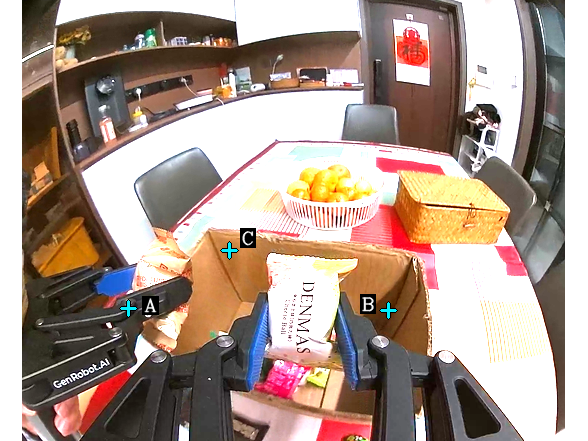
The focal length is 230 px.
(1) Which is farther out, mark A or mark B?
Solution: mark B
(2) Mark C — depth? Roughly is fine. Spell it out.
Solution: ten inches
